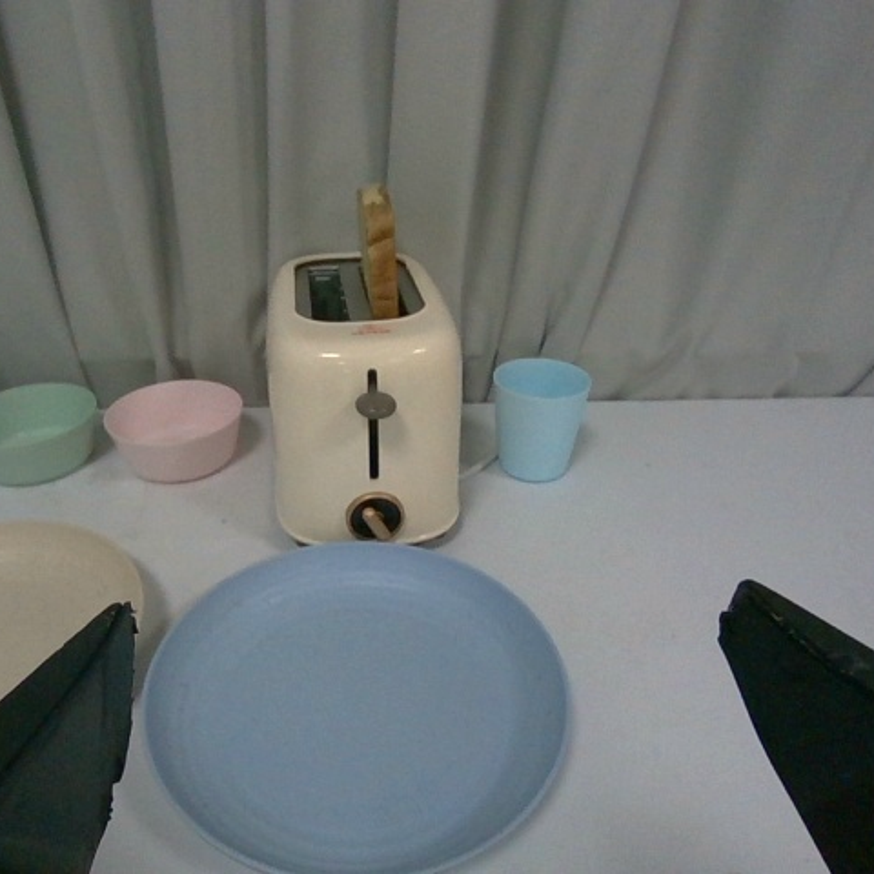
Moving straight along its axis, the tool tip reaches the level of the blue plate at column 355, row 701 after 21 centimeters.
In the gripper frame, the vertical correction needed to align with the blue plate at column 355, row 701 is 26 centimeters down.
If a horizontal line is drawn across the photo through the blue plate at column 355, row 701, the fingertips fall above it.
